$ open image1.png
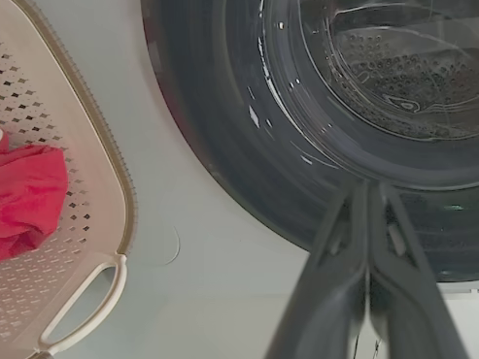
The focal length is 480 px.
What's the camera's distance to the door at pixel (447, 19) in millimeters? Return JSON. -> {"value_mm": 376}
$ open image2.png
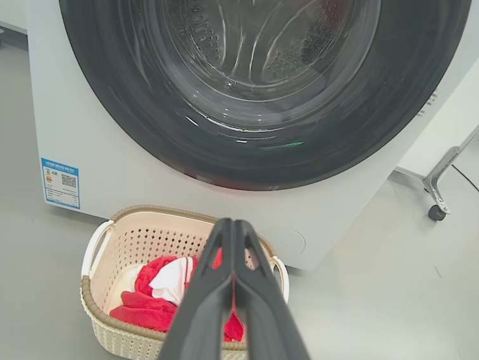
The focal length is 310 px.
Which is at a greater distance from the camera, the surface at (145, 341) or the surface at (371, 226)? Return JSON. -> {"value": "surface at (371, 226)"}
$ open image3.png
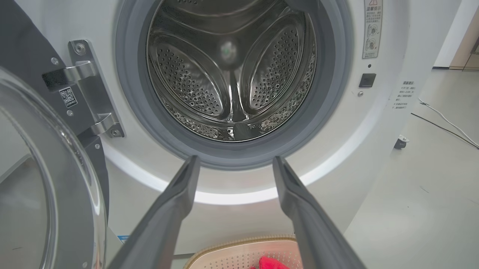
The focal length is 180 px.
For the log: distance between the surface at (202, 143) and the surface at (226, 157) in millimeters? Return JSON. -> {"value_mm": 52}
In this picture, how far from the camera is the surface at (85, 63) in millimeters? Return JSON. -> {"value_mm": 217}
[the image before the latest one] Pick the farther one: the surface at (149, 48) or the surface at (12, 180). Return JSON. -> {"value": "surface at (12, 180)"}
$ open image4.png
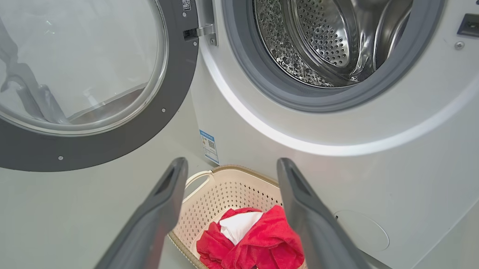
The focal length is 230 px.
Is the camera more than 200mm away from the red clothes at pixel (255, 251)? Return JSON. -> {"value": true}
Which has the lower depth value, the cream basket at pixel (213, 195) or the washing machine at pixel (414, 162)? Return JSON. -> {"value": "washing machine"}
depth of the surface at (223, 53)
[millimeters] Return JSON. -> {"value_mm": 492}
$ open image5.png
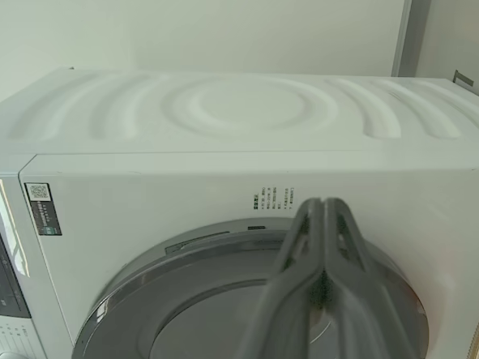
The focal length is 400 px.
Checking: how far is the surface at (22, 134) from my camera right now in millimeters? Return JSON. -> {"value_mm": 529}
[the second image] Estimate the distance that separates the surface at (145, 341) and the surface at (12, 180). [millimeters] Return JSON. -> {"value_mm": 501}
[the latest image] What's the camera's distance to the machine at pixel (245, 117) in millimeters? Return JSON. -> {"value_mm": 596}
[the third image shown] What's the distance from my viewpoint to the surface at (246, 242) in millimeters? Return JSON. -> {"value_mm": 384}
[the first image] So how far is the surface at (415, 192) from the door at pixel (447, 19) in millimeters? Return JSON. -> {"value_mm": 163}
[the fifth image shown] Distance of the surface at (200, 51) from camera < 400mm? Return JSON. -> {"value": false}
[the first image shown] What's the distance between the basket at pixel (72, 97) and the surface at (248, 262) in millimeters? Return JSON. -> {"value_mm": 245}
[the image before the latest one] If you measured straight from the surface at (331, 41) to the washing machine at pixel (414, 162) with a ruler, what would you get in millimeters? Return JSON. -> {"value_mm": 478}
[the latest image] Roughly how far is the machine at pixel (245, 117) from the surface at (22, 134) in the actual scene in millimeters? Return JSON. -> {"value_mm": 278}
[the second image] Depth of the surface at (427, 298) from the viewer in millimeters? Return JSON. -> {"value_mm": 787}
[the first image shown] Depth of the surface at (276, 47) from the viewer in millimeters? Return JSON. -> {"value_mm": 432}
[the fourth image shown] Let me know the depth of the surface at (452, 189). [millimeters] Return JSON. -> {"value_mm": 311}
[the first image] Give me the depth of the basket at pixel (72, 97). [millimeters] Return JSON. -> {"value_mm": 462}
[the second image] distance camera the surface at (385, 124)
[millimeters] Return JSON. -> {"value_mm": 417}
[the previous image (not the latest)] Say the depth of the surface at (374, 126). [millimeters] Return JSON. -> {"value_mm": 359}
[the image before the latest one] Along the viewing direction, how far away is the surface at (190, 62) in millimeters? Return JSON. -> {"value_mm": 462}
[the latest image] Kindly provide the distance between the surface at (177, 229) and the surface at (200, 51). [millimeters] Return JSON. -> {"value_mm": 598}
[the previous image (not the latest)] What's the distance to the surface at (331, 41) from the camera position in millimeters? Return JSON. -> {"value_mm": 697}
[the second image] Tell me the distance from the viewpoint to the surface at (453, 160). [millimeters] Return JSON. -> {"value_mm": 1142}
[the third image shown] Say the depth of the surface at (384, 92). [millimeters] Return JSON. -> {"value_mm": 275}
